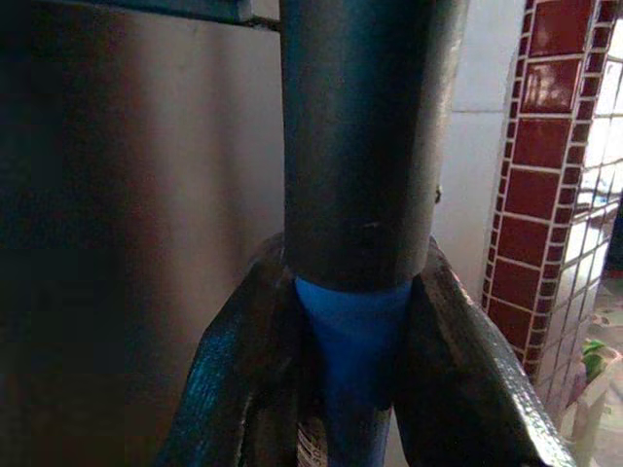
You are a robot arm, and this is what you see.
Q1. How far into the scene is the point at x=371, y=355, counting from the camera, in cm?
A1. About 7.0 cm.

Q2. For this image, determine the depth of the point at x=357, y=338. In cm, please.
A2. About 6.8 cm.

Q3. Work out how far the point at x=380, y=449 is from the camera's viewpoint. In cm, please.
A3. About 8.8 cm.

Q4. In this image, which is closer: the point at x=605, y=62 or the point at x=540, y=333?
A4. The point at x=605, y=62.

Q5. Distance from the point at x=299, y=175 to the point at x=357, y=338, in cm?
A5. About 2.9 cm.

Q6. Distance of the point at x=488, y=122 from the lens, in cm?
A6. About 45.7 cm.

